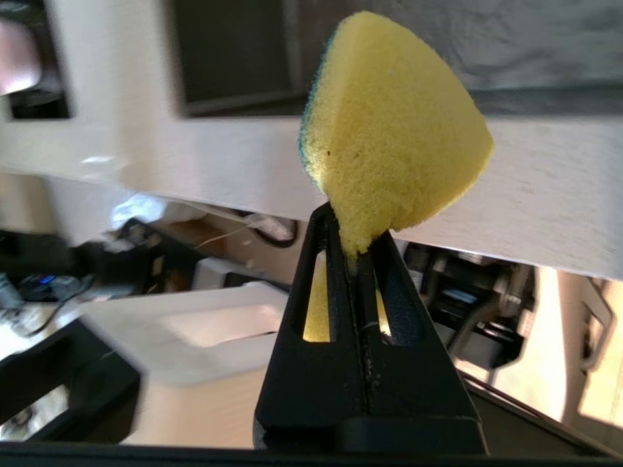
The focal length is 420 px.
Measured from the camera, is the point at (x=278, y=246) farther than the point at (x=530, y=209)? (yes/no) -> Yes
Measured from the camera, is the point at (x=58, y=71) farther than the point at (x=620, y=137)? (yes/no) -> Yes
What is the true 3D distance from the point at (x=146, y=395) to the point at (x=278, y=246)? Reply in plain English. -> About 146.7 centimetres, straight-line.
